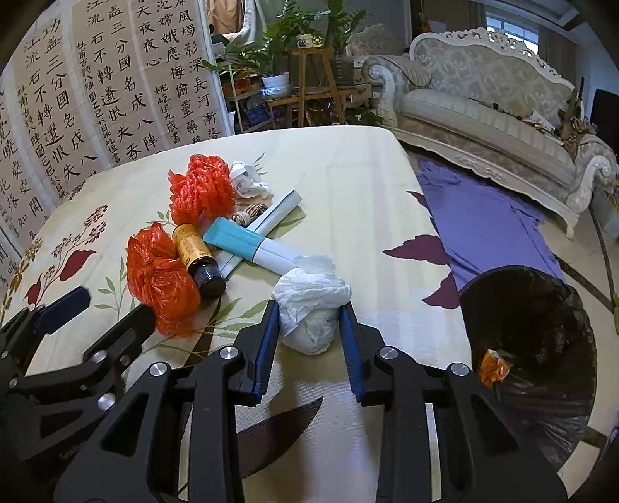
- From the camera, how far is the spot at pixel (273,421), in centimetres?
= 9.7
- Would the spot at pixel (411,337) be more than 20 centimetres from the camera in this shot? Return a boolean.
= False
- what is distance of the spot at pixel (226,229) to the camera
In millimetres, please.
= 172
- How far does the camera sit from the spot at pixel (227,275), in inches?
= 6.4
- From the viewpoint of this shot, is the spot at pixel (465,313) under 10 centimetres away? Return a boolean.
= False
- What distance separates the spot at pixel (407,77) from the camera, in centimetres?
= 121.5
